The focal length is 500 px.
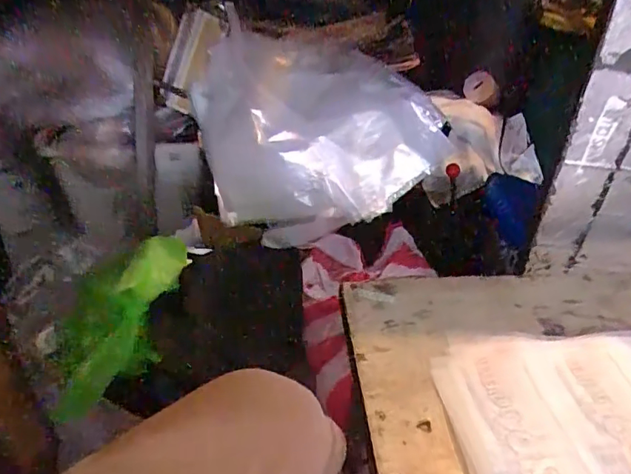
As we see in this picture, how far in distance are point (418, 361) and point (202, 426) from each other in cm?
24.9

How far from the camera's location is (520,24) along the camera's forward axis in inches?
48.38

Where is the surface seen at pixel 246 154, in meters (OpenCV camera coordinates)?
(-0.127, -0.151, 0.917)

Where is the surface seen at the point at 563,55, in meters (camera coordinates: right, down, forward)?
(0.660, -0.485, 1.332)

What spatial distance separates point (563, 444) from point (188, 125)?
0.844 m

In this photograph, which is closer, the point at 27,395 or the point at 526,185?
the point at 27,395

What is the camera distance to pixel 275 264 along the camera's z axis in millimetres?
977

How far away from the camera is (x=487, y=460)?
0.447m

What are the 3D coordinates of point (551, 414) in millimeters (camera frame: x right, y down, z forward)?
(232, 174, 492)

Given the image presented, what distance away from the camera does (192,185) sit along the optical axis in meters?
1.043

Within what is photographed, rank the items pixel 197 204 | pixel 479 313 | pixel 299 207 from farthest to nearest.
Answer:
1. pixel 197 204
2. pixel 299 207
3. pixel 479 313

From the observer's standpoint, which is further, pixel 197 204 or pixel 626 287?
pixel 197 204

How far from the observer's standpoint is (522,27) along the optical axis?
1.236 meters

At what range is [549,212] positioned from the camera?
705 millimetres

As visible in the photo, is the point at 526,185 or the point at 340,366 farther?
the point at 526,185

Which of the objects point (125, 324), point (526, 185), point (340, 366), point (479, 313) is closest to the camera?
point (479, 313)

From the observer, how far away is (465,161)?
4.004ft

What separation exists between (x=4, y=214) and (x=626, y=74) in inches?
47.63

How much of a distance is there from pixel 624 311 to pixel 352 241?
1.574 ft

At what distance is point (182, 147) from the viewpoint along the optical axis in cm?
102.9

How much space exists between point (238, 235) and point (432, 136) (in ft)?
1.366

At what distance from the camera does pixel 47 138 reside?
3.367ft

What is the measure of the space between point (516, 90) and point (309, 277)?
868 mm
